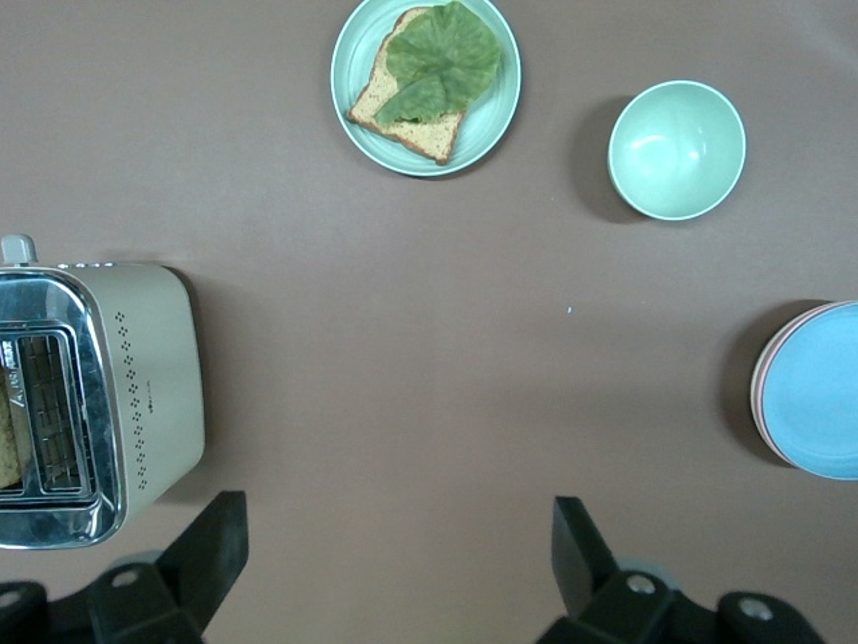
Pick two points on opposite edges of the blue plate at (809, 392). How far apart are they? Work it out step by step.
Physical size ≈ 17.0 cm
Opposite edges: (809, 317), (809, 471)
Size in the image = 471 - 317 = 154 px
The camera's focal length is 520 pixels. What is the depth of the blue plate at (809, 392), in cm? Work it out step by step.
Distance from the camera = focal length × physical size / size in the image = 520 × 17.0 / 154 = 57.4 cm
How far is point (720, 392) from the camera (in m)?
0.594
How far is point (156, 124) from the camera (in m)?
0.573
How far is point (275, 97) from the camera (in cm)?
56.5
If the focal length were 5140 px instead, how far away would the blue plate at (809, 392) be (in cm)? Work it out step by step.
Distance from the camera = focal length × physical size / size in the image = 5140 × 17.0 / 154 = 567.4 cm
